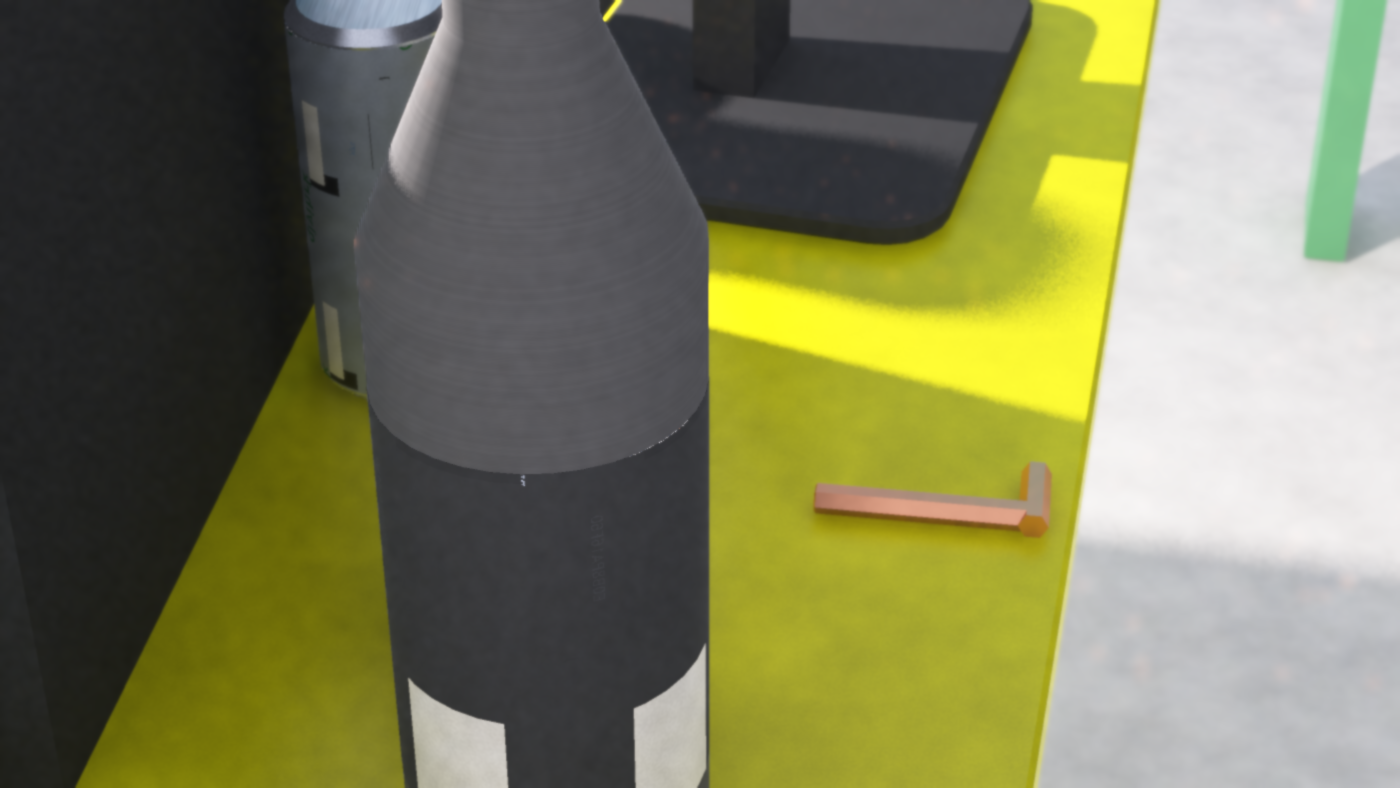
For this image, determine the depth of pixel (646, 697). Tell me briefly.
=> Close to 561mm.
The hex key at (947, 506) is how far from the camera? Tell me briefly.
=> Its depth is about 746mm.
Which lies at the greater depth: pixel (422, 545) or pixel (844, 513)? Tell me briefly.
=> Pixel (844, 513).
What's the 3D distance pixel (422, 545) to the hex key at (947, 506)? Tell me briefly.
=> My estimate is 248mm.
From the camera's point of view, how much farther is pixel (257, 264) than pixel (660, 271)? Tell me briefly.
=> About 281mm.
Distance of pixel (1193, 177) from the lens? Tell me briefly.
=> Maybe 2599mm.
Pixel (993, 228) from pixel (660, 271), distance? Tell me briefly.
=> Around 412mm, point to point.
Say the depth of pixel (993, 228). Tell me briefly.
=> Close to 900mm.
